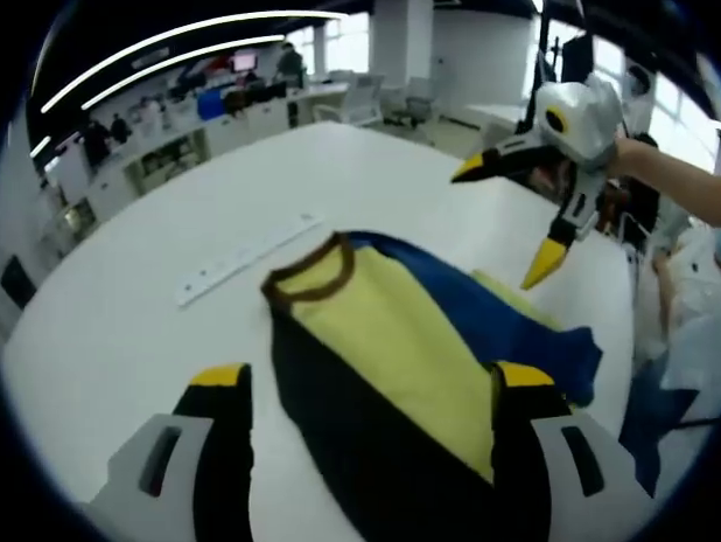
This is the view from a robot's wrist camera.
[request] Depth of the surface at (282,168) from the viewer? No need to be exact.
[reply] It's roughly 58 centimeters from the lens.
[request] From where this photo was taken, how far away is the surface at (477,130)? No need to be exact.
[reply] It's 376 centimeters away.
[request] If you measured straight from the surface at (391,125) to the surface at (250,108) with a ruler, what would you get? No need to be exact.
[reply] Somewhere around 259 centimeters.
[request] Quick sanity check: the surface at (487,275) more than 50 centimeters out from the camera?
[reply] No
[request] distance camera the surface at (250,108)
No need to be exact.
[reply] Somewhere near 163 centimeters.
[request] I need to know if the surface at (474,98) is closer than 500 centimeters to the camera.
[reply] Yes
